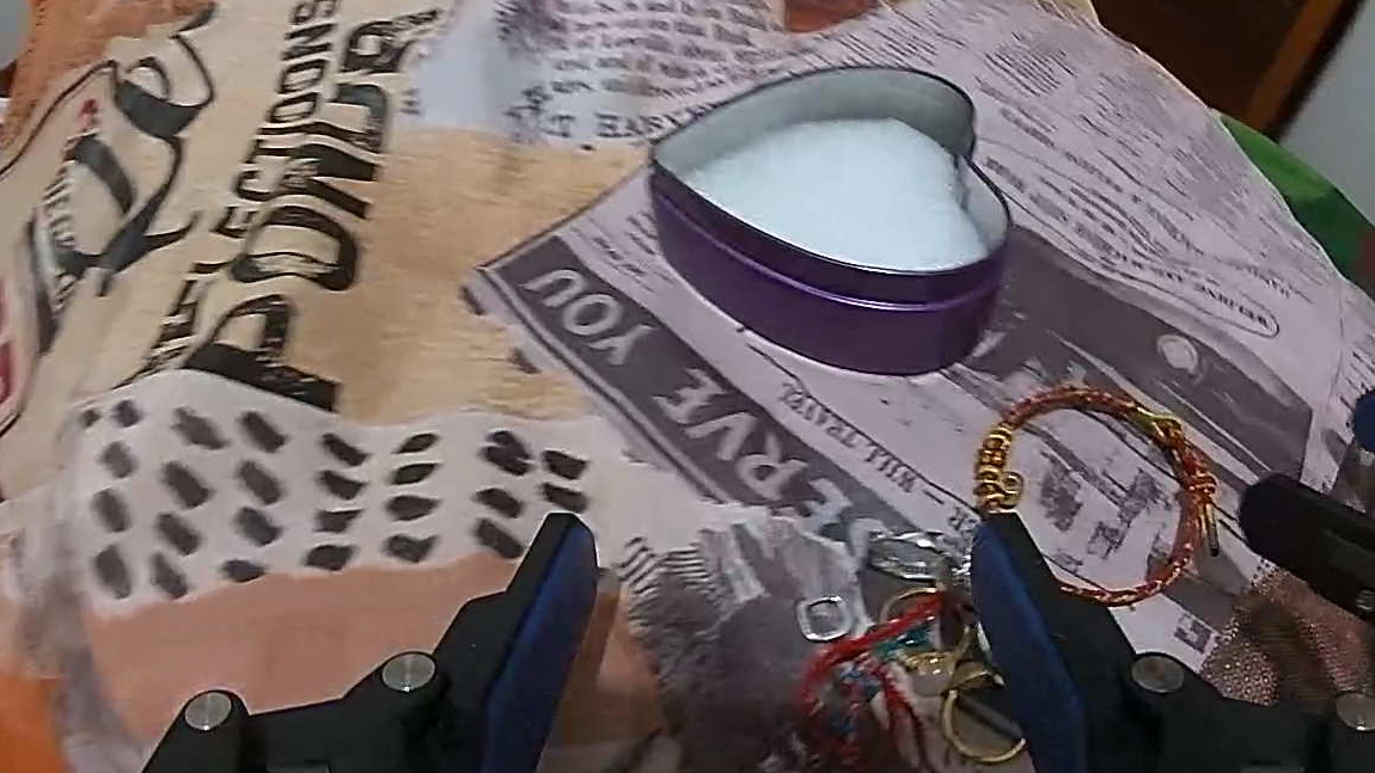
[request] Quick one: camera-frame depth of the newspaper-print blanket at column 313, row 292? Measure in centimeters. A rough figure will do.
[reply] Around 15 cm.
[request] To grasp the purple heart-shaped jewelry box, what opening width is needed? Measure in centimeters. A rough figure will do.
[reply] Around 9 cm.
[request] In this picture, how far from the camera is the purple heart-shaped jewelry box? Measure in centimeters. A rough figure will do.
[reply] Around 18 cm.
